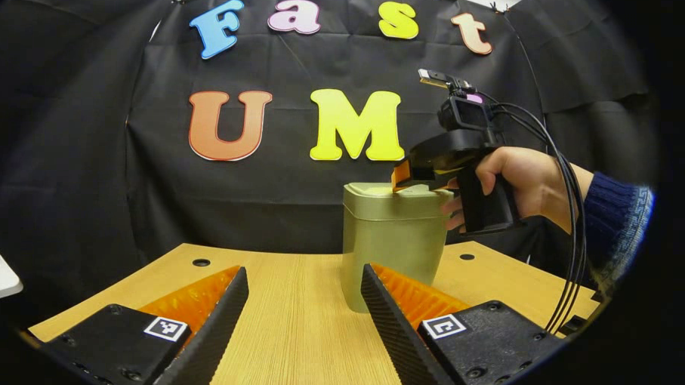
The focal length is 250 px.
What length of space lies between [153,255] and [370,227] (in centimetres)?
87.7

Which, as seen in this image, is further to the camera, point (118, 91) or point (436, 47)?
point (436, 47)

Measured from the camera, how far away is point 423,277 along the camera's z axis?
1.488 ft

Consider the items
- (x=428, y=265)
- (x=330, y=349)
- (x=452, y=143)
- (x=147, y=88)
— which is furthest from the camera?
(x=147, y=88)

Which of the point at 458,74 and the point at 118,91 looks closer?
the point at 118,91

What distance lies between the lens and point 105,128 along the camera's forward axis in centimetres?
51.2

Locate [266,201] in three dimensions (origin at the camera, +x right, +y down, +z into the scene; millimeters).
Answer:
(-266, 41, 819)

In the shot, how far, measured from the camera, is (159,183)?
2.311 ft

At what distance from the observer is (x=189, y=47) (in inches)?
26.78

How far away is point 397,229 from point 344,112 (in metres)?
0.629

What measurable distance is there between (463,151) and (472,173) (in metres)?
0.052

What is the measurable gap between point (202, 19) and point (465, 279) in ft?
4.936

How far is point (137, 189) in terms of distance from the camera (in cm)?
66.8

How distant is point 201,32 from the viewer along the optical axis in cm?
68.2

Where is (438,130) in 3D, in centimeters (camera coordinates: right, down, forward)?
(39.1, -26.9, 88.4)

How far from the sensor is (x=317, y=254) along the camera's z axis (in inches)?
31.43

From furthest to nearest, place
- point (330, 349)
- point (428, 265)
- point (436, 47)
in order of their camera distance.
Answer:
1. point (436, 47)
2. point (428, 265)
3. point (330, 349)

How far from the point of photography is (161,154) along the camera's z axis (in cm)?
69.1

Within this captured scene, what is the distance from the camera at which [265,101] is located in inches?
31.88

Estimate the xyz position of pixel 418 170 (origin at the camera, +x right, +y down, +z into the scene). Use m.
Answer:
(0.109, -0.034, 0.333)

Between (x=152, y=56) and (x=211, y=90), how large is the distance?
381 mm

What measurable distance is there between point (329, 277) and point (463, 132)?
542mm
